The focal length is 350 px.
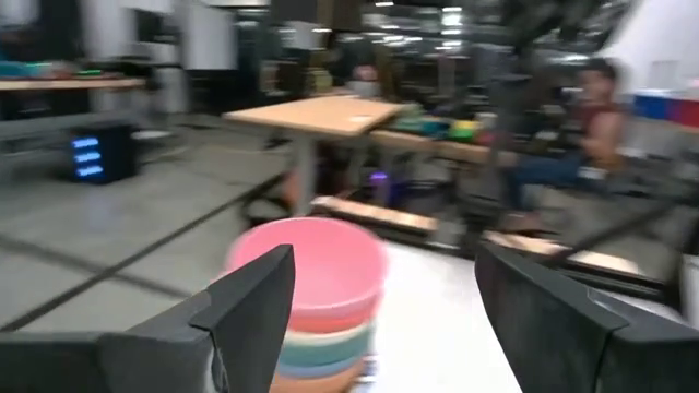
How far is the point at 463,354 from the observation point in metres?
0.499

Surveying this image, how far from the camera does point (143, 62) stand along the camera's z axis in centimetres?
352.6

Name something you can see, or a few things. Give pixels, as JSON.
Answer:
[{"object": "seated person", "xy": [595, 120]}, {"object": "wooden workbench", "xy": [317, 115]}]

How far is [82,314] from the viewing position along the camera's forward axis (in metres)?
1.588

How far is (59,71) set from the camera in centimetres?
280.7

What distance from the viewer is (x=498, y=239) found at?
2.588 ft

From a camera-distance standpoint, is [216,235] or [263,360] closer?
[263,360]

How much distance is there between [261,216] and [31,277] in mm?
1354

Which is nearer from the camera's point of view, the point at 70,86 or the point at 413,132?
the point at 413,132

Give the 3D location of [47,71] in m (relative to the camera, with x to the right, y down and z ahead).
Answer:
(-2.382, -1.001, 2.725)

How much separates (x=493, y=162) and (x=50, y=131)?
338.1 cm

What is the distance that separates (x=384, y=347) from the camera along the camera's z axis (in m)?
0.498

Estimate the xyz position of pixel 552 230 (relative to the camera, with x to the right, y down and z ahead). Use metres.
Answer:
(1.523, 0.238, 2.689)

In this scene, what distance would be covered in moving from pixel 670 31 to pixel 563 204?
85.53 inches

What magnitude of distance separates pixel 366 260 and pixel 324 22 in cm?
442.6

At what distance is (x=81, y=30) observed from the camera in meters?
3.046

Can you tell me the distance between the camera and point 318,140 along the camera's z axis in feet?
7.172
